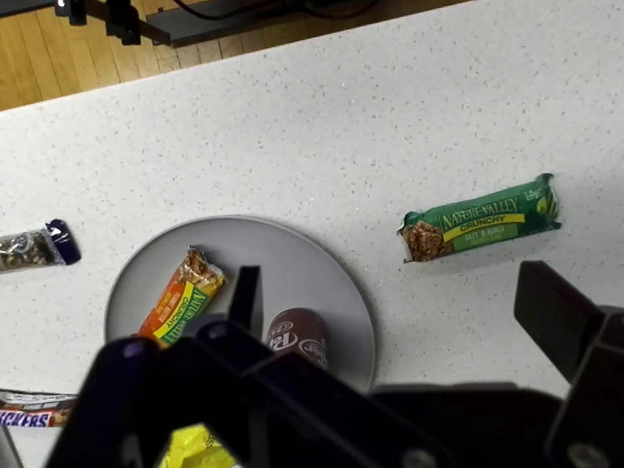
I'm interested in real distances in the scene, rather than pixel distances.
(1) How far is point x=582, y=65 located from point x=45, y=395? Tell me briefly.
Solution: Looks like 60.4 cm.
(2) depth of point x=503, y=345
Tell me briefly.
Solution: Maybe 45.1 cm.
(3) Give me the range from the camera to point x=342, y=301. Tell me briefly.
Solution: Around 44.6 cm.
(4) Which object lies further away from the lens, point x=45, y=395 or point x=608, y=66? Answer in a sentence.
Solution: Point x=45, y=395 sits farther back.
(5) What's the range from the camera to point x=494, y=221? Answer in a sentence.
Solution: It's about 39.5 cm away.
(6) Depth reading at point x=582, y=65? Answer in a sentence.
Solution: The depth is 38.1 cm.
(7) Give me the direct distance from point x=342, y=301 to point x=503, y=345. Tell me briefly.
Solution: Around 15.6 cm, point to point.
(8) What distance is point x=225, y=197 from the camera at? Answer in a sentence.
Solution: It's 43.5 cm away.
